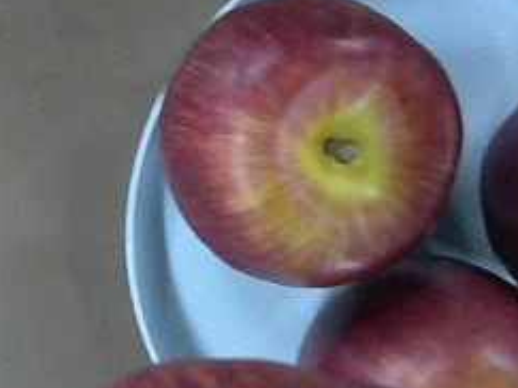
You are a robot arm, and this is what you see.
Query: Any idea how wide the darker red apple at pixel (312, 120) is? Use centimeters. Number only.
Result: 7
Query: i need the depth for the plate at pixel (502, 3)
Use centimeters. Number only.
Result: 30
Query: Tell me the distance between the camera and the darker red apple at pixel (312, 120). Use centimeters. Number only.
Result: 24
